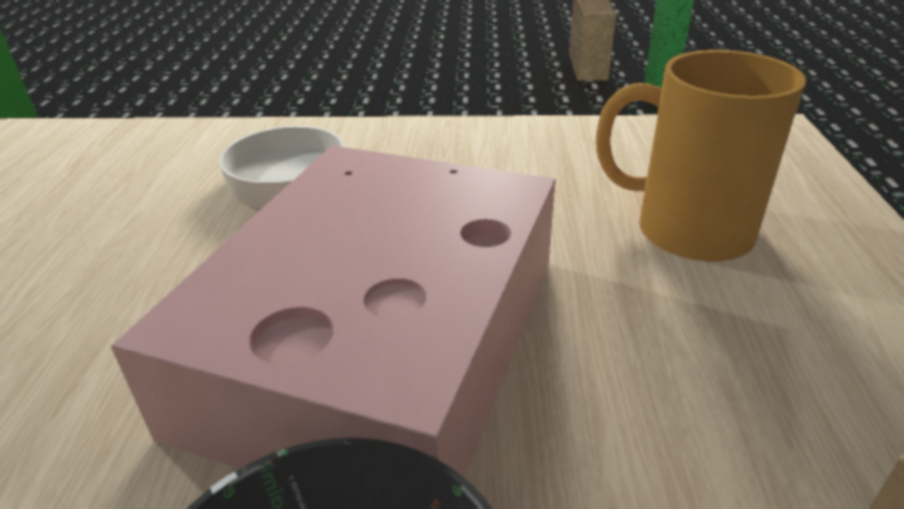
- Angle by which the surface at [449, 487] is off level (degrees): 70
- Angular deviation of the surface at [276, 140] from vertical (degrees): 7
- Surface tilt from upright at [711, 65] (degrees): 0
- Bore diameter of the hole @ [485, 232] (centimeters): 2.6
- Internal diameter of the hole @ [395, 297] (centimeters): 2.8
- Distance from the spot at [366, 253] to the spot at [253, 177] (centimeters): 21.9
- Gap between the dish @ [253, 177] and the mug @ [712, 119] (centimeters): 18.5
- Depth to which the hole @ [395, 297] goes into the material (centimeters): 0.4
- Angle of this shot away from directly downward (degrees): 54
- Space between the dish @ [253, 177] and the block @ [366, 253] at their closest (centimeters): 3.7
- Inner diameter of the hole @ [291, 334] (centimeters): 3.5
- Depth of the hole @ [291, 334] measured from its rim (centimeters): 0.6
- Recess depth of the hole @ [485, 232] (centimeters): 0.9
